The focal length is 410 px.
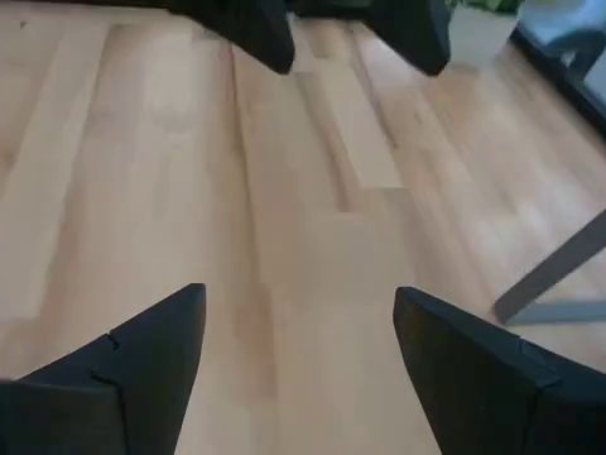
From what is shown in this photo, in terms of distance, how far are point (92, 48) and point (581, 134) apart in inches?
20.65

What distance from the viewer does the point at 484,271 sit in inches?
12.50

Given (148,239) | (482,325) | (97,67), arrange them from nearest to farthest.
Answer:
(482,325)
(148,239)
(97,67)

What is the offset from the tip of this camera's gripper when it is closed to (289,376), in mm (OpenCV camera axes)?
(-10, 67, 130)

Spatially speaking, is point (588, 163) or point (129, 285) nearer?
point (129, 285)

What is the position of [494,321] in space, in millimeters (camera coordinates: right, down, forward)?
(129, 64, 290)

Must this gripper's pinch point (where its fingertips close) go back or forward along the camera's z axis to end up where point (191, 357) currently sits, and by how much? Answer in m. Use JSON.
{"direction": "back", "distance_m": 0.019}

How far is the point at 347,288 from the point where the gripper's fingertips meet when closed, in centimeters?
18.0

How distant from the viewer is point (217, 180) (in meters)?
0.327

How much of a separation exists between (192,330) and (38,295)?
0.668 feet

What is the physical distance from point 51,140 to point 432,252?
31.6cm

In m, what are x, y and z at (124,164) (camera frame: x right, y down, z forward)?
(-0.143, -0.050, 0.321)

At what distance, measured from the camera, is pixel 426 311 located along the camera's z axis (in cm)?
9.3

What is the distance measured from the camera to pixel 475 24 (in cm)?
46.5

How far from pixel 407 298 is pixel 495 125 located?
0.404m

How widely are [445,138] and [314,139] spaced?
13.2 cm

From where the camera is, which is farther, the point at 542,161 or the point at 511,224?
the point at 542,161

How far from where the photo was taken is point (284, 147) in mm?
367

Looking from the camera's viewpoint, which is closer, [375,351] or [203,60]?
[375,351]

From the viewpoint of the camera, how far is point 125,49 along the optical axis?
0.423m

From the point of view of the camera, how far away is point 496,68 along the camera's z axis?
0.529 meters

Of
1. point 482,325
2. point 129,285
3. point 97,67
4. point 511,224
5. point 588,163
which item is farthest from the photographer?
point 588,163

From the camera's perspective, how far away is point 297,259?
0.962ft

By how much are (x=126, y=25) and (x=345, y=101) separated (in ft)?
0.868

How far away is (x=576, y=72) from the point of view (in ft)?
1.692

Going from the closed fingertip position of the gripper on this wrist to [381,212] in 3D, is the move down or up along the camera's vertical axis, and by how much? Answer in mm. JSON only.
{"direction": "up", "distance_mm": 31}

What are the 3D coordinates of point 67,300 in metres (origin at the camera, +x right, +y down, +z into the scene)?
(-0.144, 0.045, 0.242)
